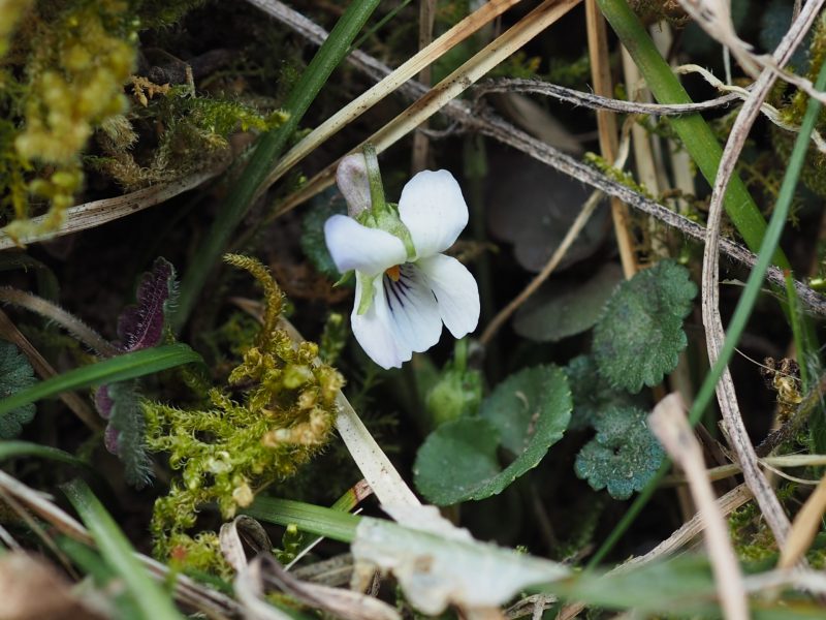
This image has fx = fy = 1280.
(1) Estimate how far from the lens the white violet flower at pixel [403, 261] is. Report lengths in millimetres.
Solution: 104 millimetres.
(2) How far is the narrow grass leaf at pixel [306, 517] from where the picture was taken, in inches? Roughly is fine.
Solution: 4 inches.
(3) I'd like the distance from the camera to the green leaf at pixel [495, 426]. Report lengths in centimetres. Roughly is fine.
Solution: 12 centimetres.
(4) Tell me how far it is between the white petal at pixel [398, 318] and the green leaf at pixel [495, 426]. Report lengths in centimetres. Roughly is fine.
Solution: 2 centimetres.
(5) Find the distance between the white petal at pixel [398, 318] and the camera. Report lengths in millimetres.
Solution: 108 millimetres.
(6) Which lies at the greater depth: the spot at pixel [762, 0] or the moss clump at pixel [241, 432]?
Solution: The spot at pixel [762, 0].
